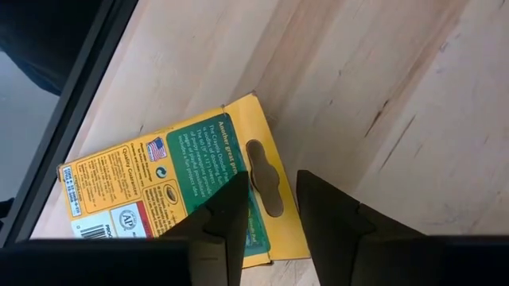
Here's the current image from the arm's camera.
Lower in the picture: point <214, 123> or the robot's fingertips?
The robot's fingertips

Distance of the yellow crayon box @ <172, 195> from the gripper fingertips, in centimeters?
~4.9 centimeters

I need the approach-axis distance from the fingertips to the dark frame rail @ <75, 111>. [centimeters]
~4.5 centimeters

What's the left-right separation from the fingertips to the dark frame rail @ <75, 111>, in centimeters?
Left: 11.1 centimeters

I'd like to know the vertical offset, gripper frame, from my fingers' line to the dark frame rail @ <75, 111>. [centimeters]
Up: 2.2 centimeters

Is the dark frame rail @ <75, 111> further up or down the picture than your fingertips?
Up

